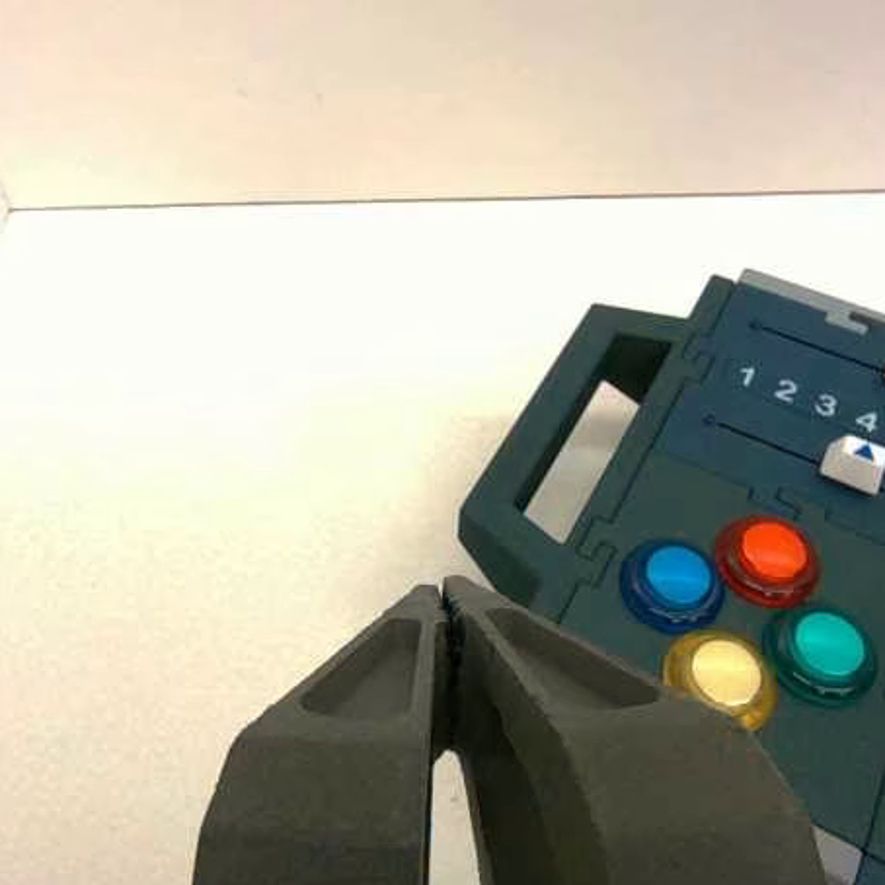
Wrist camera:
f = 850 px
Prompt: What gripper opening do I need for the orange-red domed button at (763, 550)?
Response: 32 mm.

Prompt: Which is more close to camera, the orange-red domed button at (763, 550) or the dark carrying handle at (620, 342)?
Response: The orange-red domed button.

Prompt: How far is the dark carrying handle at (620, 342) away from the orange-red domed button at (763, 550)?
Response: 108 mm.

